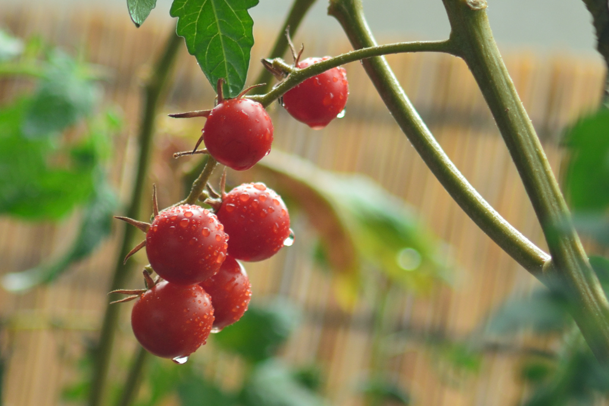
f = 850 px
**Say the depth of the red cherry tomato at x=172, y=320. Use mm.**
258

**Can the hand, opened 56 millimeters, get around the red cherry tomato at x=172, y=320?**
yes

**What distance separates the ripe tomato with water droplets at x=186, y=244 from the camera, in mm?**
248

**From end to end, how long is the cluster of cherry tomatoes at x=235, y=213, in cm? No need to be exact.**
10

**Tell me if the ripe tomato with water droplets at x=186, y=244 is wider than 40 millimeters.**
no

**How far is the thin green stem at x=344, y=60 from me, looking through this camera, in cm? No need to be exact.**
24

